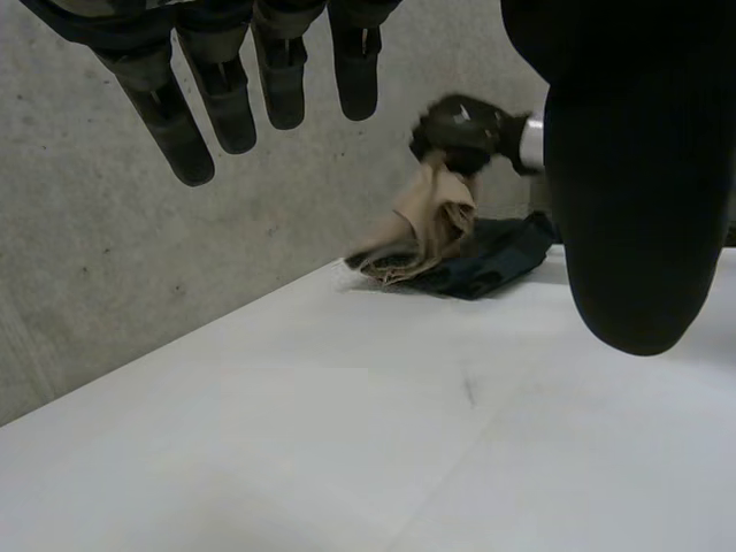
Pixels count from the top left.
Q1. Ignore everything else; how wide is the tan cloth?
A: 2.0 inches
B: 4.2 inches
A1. B: 4.2 inches

